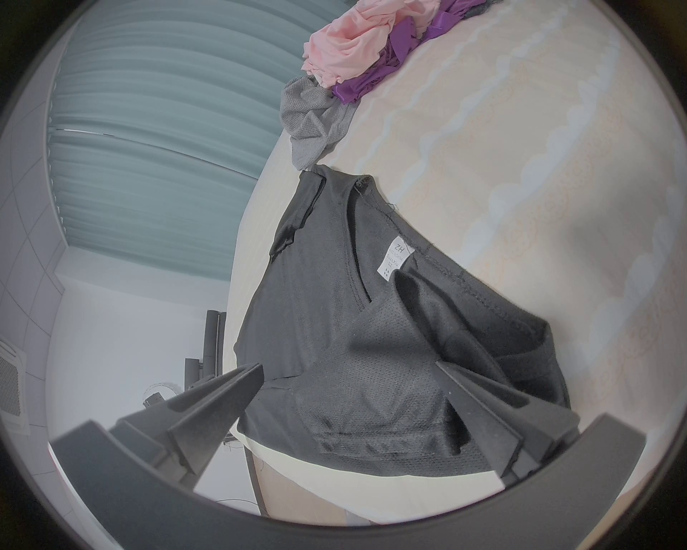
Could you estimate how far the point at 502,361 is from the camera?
6.5cm

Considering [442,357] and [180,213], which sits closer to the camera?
[442,357]

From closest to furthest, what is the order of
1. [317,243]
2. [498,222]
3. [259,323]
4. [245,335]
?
[498,222], [317,243], [259,323], [245,335]

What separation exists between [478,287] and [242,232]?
1208 millimetres

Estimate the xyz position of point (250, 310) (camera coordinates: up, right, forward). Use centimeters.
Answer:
(-9.3, -24.1, 44.6)

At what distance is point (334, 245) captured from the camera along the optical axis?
0.19m

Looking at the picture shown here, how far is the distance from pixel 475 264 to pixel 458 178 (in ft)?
0.19

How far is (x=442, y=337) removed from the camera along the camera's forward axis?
0.09 metres

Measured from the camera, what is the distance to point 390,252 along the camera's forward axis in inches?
5.33

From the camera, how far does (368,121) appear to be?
0.20 m

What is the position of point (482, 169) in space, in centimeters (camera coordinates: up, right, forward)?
(6.5, 8.6, 8.8)

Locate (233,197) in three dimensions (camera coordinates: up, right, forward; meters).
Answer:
(0.712, -1.012, 1.488)

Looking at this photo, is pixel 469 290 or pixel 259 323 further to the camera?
pixel 259 323

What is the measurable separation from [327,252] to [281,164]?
21.35 inches

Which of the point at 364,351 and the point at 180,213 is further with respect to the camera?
the point at 180,213

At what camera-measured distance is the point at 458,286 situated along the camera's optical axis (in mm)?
93

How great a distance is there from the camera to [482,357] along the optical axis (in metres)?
0.07

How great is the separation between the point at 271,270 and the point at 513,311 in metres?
0.36

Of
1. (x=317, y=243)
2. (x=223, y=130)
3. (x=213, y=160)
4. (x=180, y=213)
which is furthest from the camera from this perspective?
(x=180, y=213)

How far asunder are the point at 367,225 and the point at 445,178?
0.241ft

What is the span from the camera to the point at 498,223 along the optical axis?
0.08 metres

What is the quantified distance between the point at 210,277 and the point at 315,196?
2.75 m

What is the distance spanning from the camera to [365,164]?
185 millimetres
